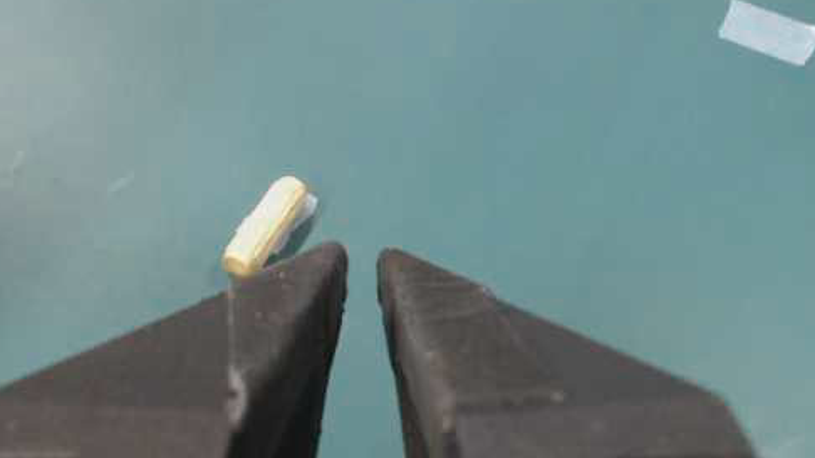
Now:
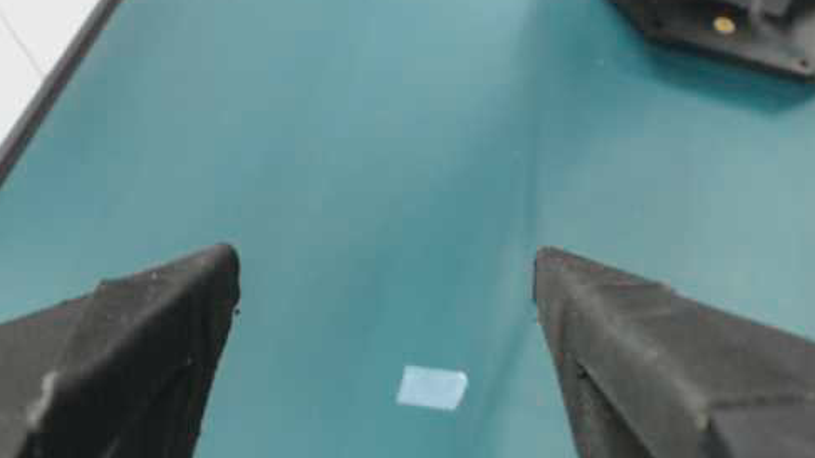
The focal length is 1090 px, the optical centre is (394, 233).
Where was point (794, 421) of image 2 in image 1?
on the gripper
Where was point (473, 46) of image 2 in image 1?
out of view
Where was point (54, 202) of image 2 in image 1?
out of view
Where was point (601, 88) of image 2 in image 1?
out of view
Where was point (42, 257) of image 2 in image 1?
out of view
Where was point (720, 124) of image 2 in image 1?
out of view
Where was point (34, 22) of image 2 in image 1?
out of view
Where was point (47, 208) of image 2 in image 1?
out of view
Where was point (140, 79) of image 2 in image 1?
out of view
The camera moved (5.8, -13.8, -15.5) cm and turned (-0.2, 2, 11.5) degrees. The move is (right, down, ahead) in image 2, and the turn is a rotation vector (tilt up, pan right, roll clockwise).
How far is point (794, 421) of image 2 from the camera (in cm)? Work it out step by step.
Match in image 1: it moves with the camera, so can't triangulate
Depth by eye ≈ 8.5 cm
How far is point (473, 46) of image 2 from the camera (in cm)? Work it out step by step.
Match in image 1: out of view, so can't triangulate
Depth by eye ≈ 57.9 cm
